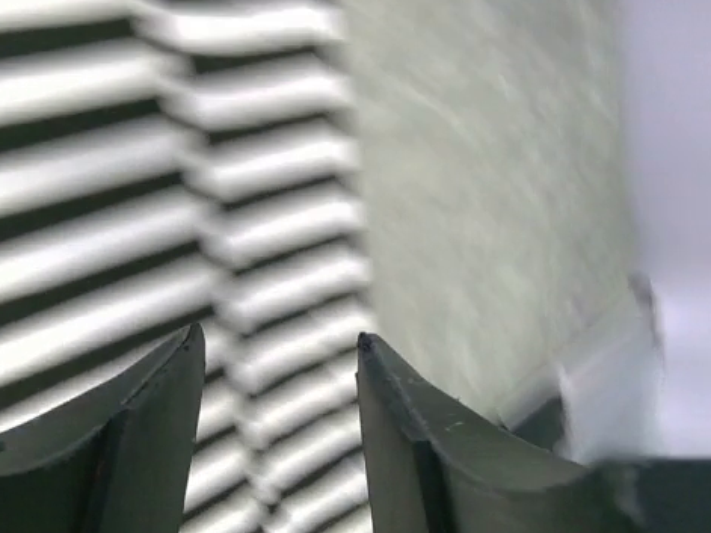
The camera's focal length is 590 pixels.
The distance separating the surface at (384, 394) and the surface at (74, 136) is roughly 23.5 cm.
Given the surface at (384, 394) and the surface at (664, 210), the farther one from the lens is the surface at (664, 210).
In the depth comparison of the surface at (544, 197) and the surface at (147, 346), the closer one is the surface at (147, 346).
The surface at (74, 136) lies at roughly 27.3 cm from the camera.
